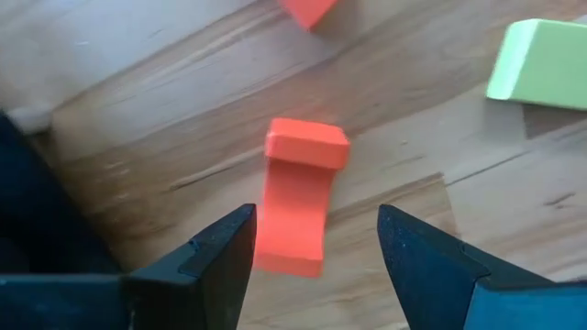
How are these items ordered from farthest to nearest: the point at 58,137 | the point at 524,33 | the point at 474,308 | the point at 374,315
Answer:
the point at 374,315, the point at 58,137, the point at 524,33, the point at 474,308

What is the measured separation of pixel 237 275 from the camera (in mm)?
80

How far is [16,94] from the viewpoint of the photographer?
0.13 m

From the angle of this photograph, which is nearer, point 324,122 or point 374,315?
point 324,122

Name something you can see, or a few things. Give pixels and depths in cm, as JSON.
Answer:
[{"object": "worktop", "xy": [138, 119], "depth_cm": 13.2}, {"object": "yellow-green block", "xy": [542, 62], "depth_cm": 11.1}, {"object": "red-orange bar", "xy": [298, 198], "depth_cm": 12.8}]

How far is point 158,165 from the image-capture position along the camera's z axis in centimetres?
13.9

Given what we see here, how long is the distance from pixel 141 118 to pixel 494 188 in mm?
168

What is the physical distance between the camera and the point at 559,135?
0.13 meters

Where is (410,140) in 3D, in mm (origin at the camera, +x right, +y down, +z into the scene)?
(52, -12, 134)

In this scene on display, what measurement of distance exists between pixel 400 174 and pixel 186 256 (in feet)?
0.35

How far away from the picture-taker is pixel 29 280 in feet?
0.11

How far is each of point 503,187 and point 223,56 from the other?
0.468 feet

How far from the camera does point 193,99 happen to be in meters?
0.13

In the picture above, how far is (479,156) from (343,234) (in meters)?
0.07

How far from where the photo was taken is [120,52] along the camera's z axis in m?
0.12

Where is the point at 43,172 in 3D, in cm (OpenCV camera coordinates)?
(-10.6, 0.2, 12.3)

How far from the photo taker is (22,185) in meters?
0.12

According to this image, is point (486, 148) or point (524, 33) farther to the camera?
point (486, 148)
